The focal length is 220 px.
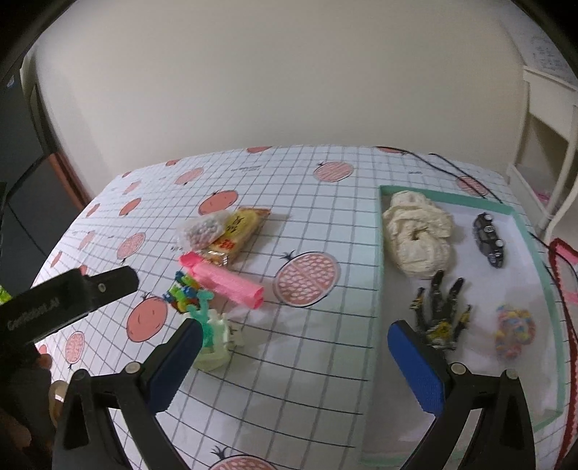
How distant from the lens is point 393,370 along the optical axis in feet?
0.468

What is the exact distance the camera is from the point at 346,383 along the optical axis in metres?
0.146

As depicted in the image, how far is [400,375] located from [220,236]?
0.802ft

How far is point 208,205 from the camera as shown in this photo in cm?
36.4

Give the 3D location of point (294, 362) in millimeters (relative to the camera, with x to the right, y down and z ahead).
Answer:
(5, 109, 168)

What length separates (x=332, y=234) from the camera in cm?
26.4

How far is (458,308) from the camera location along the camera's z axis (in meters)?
0.163

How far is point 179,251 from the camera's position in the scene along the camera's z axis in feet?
0.972

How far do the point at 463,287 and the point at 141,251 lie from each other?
459mm

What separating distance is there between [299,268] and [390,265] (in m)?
0.098

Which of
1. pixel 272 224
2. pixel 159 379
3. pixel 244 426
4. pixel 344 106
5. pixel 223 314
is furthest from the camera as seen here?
pixel 344 106

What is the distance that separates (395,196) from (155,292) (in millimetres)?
327

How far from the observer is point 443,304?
155 millimetres

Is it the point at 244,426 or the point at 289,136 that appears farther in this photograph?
the point at 289,136

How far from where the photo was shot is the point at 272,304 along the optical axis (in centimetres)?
21.3

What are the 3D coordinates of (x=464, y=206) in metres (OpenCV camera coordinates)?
(0.250, -0.045, 0.244)

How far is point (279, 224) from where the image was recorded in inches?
11.52

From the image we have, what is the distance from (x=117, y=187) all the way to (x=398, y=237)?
0.827 meters

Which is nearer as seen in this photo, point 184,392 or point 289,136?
point 184,392

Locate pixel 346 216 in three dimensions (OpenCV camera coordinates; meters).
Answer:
(0.074, -0.024, 0.281)

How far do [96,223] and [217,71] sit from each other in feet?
1.680

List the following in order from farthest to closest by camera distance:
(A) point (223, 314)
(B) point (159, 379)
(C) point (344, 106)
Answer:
(C) point (344, 106), (A) point (223, 314), (B) point (159, 379)
